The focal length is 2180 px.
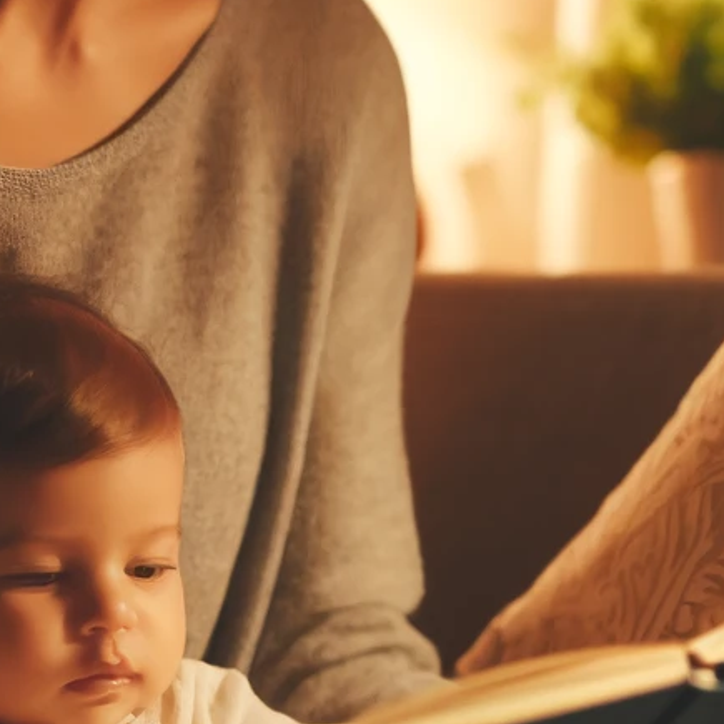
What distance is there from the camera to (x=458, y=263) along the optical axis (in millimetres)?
3398

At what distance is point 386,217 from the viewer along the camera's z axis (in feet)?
4.77

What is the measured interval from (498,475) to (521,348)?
0.10 meters

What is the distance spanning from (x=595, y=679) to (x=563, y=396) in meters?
0.77

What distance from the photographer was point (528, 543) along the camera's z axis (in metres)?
1.62

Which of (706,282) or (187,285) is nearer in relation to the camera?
(187,285)

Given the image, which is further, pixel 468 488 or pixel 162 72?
pixel 468 488

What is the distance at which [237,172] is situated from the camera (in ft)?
4.51

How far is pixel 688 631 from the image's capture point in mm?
1337

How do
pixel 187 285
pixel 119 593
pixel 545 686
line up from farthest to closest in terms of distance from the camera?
pixel 187 285 > pixel 119 593 > pixel 545 686

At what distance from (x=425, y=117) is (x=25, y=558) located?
7.57ft

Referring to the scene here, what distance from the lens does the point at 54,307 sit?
3.96 ft

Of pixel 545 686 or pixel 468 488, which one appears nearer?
pixel 545 686

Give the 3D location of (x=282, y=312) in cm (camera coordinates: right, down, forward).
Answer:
(-5, -3, 141)

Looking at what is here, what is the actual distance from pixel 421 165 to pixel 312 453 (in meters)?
2.05

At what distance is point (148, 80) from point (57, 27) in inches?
2.6

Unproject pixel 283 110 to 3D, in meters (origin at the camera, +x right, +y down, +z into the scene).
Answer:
(-0.05, -0.16, 1.40)

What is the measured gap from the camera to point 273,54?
141cm

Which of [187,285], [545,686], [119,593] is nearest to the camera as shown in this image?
[545,686]

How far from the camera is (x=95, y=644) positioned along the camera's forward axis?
1143 millimetres

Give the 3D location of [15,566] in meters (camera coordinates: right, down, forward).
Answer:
(-0.18, 0.11, 1.14)

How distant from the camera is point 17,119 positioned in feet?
4.29
